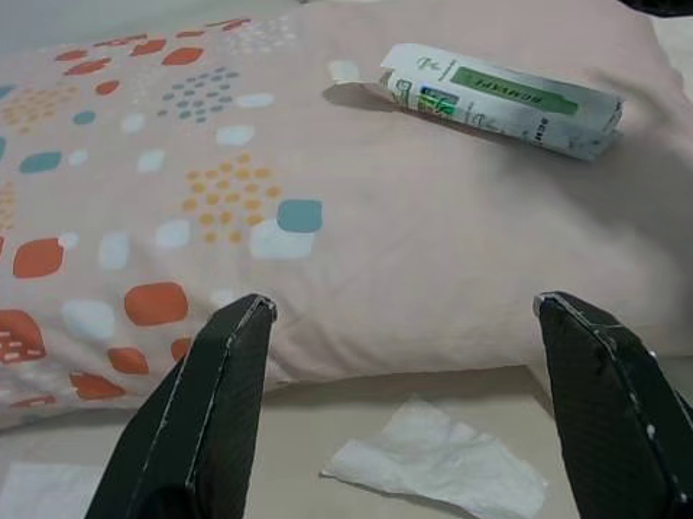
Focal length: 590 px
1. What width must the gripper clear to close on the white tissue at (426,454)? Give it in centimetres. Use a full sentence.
Width-wise, the white tissue at (426,454) comes in at 5.0 centimetres.
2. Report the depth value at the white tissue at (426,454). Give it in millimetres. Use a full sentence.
In camera coordinates, the white tissue at (426,454) has a depth of 359 millimetres.
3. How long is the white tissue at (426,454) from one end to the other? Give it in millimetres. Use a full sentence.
Tip to tip, the white tissue at (426,454) measures about 106 millimetres.
